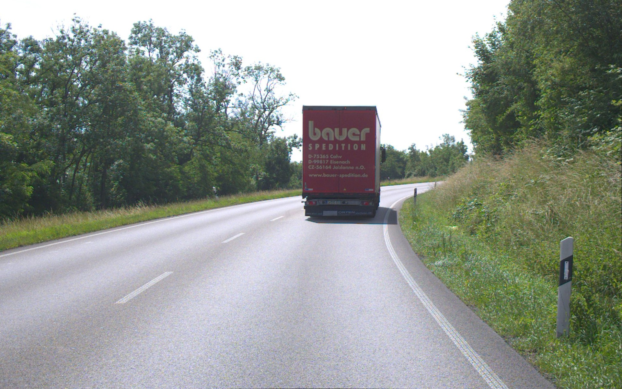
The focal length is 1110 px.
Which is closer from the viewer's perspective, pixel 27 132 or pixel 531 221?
pixel 531 221

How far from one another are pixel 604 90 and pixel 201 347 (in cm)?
1728

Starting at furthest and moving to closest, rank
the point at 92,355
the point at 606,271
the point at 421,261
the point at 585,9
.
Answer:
the point at 585,9 > the point at 421,261 > the point at 606,271 > the point at 92,355

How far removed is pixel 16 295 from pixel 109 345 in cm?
468

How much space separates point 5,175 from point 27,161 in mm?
1810

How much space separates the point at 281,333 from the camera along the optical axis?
35.8 feet

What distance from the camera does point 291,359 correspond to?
9.45 m

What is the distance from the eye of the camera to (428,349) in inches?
391

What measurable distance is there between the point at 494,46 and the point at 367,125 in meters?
11.2

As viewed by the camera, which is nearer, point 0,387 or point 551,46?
point 0,387

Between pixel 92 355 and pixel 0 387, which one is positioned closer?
pixel 0 387

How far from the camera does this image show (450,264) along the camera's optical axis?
60.2 ft

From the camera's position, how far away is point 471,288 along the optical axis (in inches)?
591

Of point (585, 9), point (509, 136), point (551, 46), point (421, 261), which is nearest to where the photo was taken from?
point (421, 261)

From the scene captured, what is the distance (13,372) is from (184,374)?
1328 millimetres

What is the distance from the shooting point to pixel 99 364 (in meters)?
9.04

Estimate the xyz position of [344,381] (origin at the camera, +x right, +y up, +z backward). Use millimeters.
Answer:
(267, -1432, -8403)

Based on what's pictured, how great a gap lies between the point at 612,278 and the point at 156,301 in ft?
18.8

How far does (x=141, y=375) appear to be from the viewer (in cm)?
857

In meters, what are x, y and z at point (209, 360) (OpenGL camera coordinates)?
(-0.83, -1.42, -9.31)

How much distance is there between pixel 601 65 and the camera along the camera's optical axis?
1174 inches

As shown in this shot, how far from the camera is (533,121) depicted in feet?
136

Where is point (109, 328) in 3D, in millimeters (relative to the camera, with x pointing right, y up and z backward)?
(-1995, -1371, -11128)
